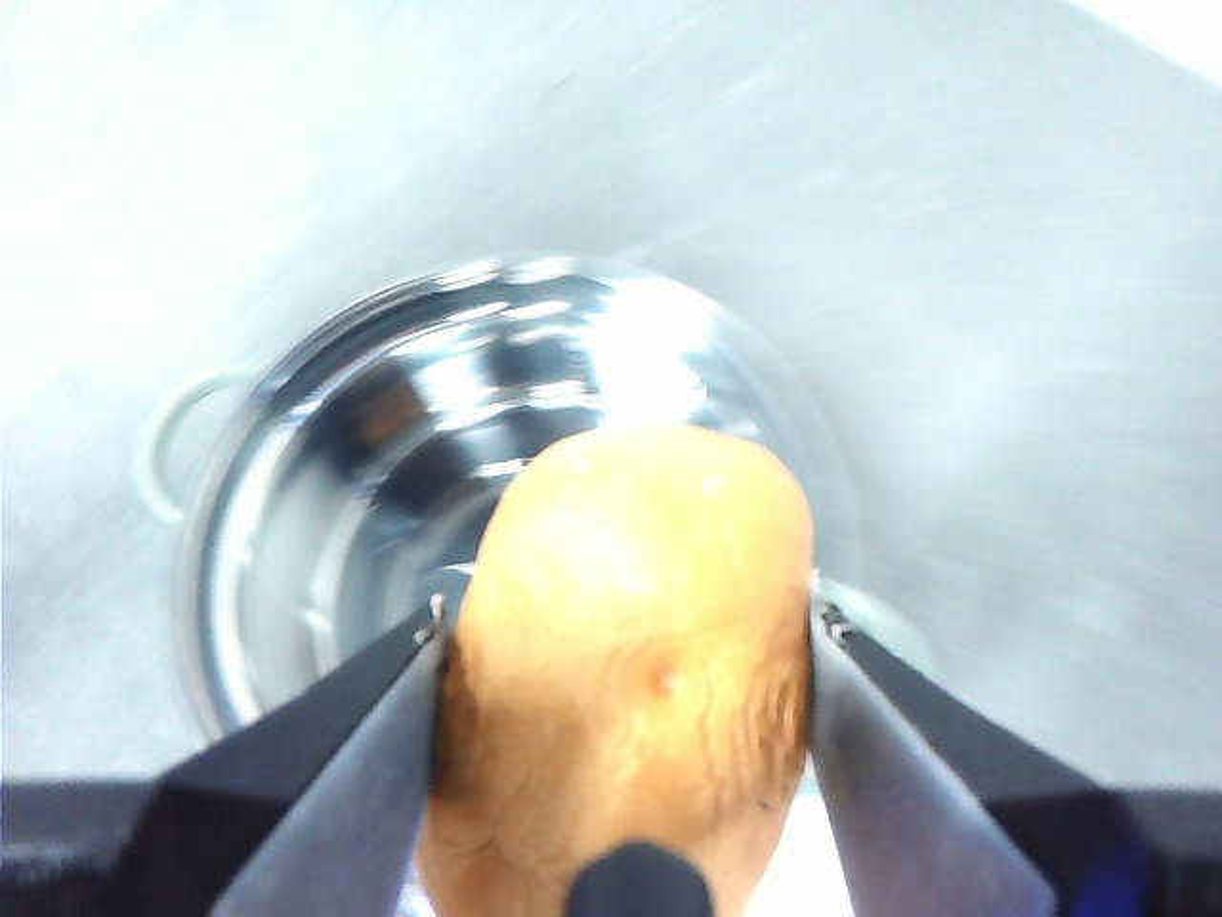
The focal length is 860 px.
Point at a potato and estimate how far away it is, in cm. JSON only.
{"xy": [625, 688], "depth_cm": 11.6}
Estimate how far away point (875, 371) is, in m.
0.477
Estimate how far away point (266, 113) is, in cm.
54.5
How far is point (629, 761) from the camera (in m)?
0.115
